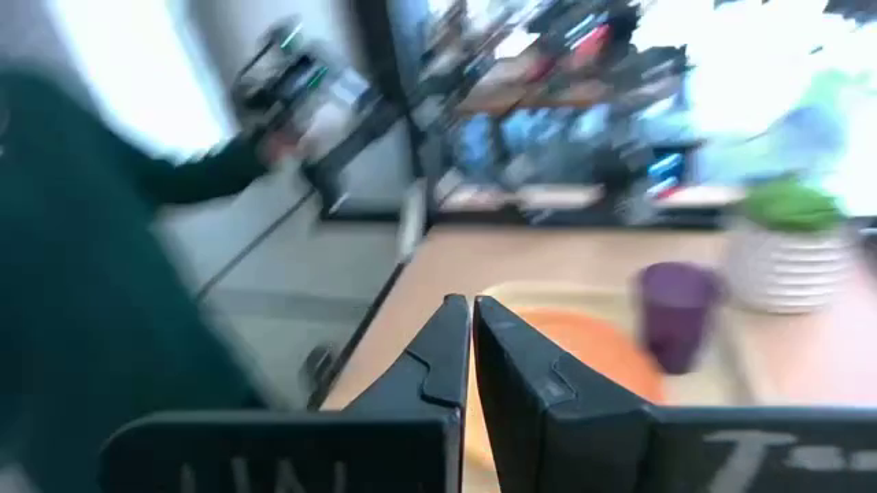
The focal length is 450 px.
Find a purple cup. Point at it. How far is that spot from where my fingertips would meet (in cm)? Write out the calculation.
Where the fingertips would meet: at (479, 323), depth ≈ 10.9 cm
Purple cup: at (677, 285), depth ≈ 54.1 cm
Forward = object depth - fingertip depth = 54.1 - 10.9 = 43.2 cm
Right of the fingertips ≈ 28.4 cm
Down from the fingertips ≈ 2.9 cm
Total distance = √(forward² + right² + down²) = √(43.2² + 28.4² + 2.9²) = 51.8 cm
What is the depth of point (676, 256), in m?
0.771
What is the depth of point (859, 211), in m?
0.774
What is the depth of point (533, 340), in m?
0.081
